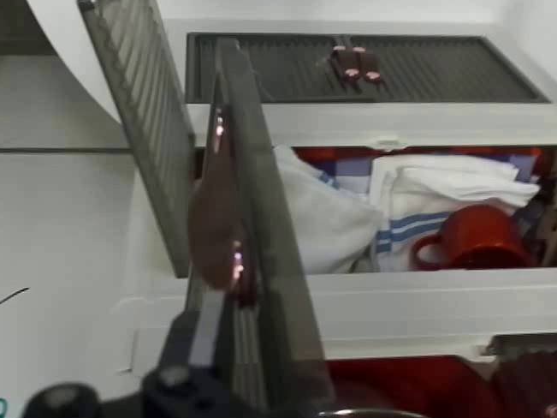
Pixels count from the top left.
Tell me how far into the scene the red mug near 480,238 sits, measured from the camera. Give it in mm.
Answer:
598
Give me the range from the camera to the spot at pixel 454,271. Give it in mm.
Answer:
428
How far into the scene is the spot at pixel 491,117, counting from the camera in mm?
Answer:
639
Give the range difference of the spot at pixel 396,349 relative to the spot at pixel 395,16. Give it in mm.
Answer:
-438
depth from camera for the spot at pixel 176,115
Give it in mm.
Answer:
508
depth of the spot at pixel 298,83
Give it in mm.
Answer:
688
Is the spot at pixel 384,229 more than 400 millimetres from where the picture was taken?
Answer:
Yes.
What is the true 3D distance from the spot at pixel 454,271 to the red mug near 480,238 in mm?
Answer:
185
